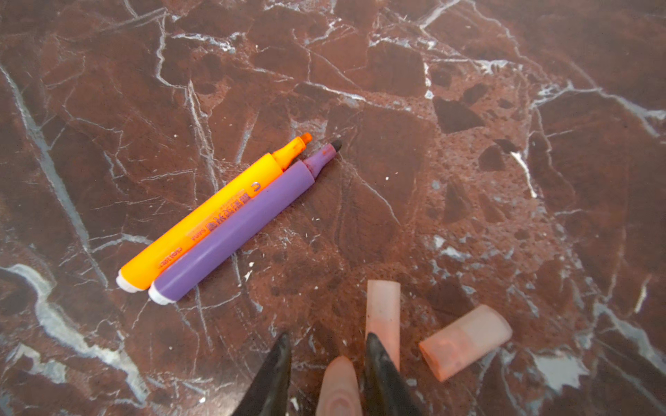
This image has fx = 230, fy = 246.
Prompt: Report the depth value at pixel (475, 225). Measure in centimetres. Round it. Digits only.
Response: 13

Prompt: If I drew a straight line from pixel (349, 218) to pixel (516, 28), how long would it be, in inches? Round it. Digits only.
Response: 7

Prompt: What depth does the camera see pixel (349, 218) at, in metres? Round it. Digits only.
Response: 0.13

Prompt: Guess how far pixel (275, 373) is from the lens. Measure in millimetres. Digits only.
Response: 70

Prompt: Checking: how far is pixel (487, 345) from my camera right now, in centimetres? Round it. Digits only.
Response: 10

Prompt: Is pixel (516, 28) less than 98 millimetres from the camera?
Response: No.

